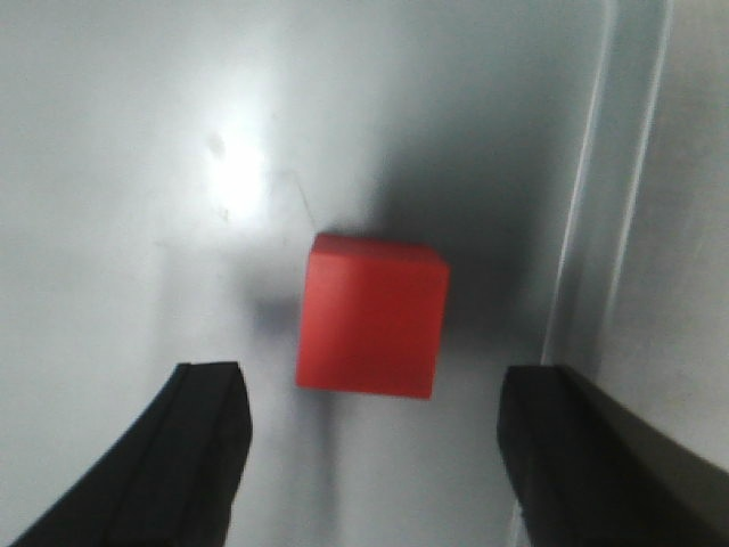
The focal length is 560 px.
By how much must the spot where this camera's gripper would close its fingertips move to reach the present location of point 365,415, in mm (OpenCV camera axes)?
(0, 20, 56)

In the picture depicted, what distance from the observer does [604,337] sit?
17.2cm

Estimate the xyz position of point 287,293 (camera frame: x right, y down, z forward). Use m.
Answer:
(-0.023, 0.012, 0.169)

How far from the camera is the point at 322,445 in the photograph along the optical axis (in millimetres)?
178

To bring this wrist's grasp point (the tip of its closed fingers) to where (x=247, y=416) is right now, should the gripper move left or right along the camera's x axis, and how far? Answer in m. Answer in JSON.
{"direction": "left", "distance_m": 0.025}

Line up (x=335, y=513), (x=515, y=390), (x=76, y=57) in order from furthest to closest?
(x=335, y=513)
(x=76, y=57)
(x=515, y=390)

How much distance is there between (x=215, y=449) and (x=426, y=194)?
93 millimetres

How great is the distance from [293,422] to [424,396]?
0.059 meters

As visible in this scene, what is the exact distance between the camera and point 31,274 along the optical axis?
16.7cm

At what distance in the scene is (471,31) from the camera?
0.158 metres

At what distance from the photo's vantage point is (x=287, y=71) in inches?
6.24

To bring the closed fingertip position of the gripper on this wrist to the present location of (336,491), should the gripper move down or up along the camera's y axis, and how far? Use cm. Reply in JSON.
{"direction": "down", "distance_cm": 4.6}

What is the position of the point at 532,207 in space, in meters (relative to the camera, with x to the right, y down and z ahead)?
(0.049, -0.014, 0.166)

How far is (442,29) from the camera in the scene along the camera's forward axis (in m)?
0.157

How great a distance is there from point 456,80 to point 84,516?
0.135m

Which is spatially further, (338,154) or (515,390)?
(338,154)

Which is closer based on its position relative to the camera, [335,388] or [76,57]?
[335,388]

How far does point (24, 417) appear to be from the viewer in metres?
0.176

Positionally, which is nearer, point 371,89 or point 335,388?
point 335,388

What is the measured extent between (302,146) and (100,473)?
0.337ft

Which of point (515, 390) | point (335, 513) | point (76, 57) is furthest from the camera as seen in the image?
point (335, 513)

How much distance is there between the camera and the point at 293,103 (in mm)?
160

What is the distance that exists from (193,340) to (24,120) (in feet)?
0.256

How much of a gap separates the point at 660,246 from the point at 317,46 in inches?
4.49

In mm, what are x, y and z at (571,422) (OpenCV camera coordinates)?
(35, 29, 97)

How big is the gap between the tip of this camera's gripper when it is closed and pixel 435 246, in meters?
0.060

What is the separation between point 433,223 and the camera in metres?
0.166
